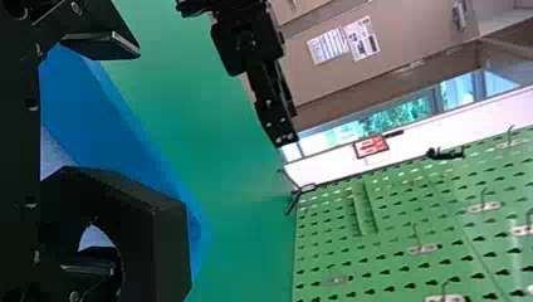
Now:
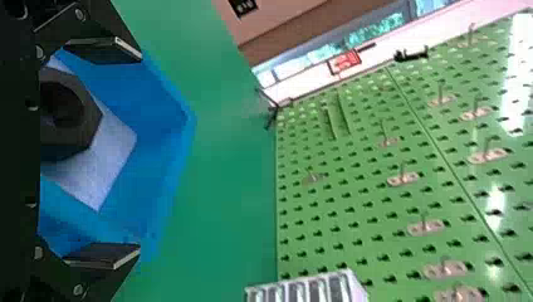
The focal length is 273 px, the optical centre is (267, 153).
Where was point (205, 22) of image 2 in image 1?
[237, 105]
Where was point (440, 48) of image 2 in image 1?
[476, 146]
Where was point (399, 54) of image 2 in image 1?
[432, 150]
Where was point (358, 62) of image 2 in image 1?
[386, 148]
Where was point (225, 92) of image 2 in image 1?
[248, 177]
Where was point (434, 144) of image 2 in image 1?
[479, 260]
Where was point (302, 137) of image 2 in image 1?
[324, 228]
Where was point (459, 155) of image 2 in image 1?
[513, 280]
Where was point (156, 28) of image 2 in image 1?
[188, 117]
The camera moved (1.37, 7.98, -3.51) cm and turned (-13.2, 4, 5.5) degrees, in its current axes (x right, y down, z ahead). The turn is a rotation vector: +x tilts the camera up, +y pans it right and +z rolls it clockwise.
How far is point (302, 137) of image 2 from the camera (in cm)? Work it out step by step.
In image 1: (324, 228)
Lens distortion: small
Corrected for the turn = (324, 228) rotated by (13.2, -4, -5.5) degrees = (306, 158)
Disparity in y = 158 - 137 = 21 px
Pixels from centre = 158 - 153 = 5 px
Depth = (focal length * move down - pixels from centre * move ahead) / disparity = (273 * 7.98 - 5 * (-3.51)) / 21 = (2178.54 - (-17.55)) / 21 = 2196.09 / 21 = 104.6 cm
